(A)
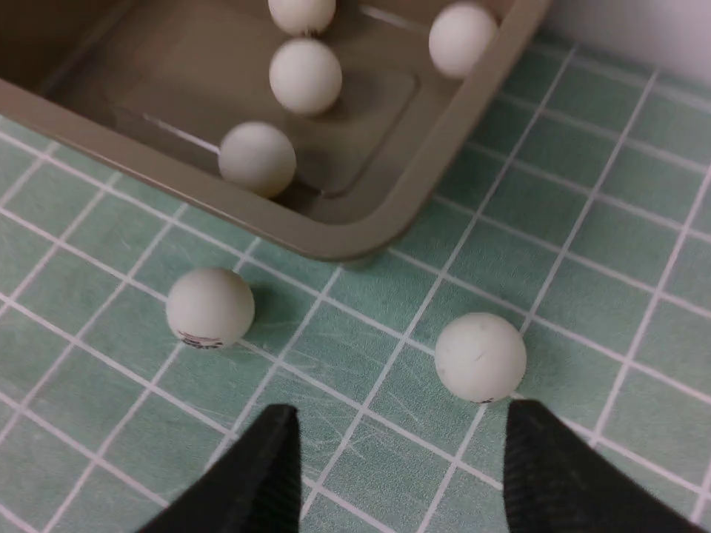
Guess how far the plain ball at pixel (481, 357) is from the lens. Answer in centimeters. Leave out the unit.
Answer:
25.5
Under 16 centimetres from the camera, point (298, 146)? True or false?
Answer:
False
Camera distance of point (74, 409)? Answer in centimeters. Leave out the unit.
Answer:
30.5
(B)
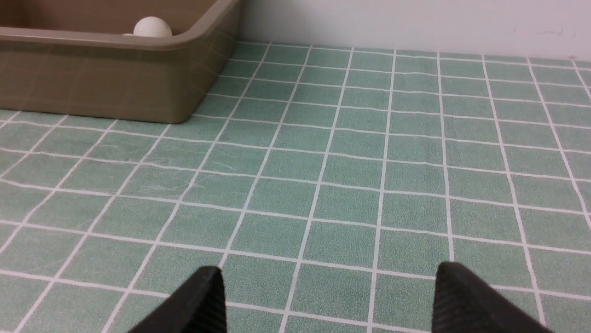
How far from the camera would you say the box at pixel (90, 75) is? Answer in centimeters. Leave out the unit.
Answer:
41.4
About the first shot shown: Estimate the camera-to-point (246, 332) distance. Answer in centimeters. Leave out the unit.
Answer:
30.9
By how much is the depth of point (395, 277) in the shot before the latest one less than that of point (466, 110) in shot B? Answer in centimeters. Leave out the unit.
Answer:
15.4
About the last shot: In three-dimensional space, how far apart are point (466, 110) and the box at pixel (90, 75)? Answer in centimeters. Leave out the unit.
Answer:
33.3
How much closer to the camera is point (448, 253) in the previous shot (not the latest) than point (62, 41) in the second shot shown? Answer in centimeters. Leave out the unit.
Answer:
6.7
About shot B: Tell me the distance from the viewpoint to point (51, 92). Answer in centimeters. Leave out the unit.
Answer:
44.1
